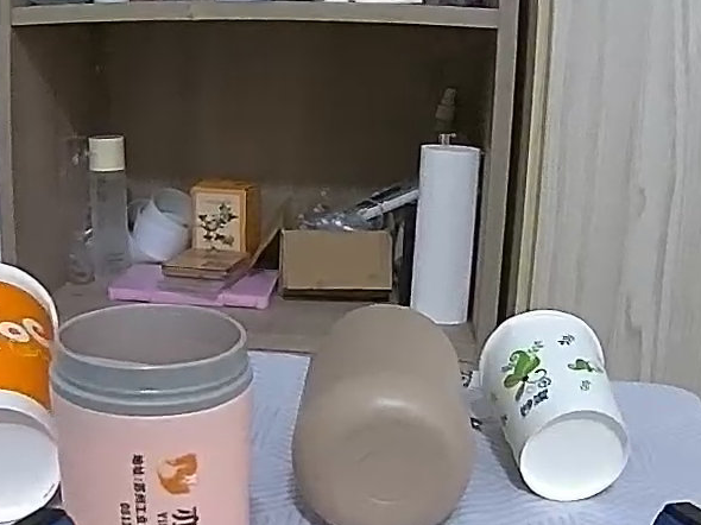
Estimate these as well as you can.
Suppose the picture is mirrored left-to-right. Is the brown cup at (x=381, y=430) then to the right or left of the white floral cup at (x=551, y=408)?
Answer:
Right.
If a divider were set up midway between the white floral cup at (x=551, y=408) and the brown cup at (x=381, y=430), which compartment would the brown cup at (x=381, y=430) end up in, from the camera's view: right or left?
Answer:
Left.
